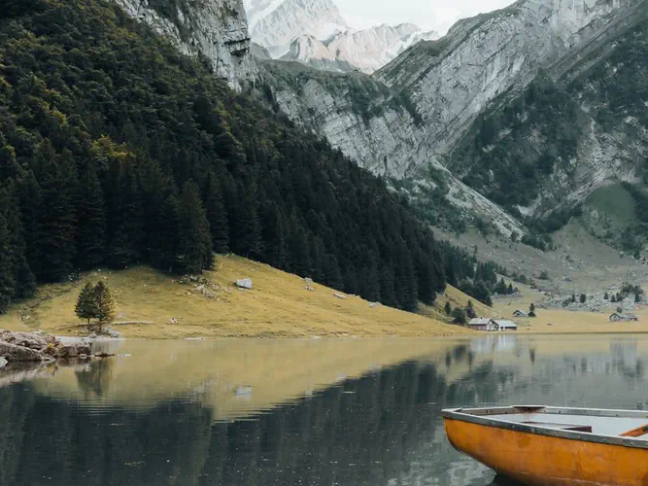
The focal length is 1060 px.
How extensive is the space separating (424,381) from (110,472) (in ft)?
88.0

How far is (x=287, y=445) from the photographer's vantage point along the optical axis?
76.8ft

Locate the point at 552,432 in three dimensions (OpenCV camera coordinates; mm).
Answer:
(3505, 2901, 15957)

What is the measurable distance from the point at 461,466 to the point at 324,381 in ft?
80.9

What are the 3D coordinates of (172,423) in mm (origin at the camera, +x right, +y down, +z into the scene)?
(-3794, 4637, 28159)

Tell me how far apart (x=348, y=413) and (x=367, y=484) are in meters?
12.7

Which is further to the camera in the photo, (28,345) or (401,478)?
(28,345)

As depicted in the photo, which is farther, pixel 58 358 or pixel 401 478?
pixel 58 358

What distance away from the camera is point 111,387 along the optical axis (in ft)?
137

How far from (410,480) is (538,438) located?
10.2ft

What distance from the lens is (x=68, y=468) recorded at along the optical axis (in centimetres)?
2041

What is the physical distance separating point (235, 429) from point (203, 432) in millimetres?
921

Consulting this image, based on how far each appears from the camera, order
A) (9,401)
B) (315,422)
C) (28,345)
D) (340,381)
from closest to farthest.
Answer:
(315,422), (9,401), (340,381), (28,345)

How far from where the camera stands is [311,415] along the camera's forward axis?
30187mm

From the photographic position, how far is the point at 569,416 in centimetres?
2021

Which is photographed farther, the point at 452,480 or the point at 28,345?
the point at 28,345

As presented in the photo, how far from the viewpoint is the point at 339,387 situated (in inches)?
1621

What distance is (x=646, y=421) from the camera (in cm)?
1842

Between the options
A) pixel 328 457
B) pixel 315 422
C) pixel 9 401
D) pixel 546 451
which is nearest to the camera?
pixel 546 451

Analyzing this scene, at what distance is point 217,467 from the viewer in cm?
2039

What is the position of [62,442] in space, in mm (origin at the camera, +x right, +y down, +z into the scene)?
(-5604, 4370, 24303)

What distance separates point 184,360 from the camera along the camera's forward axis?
205ft

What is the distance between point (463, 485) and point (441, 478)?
882 millimetres
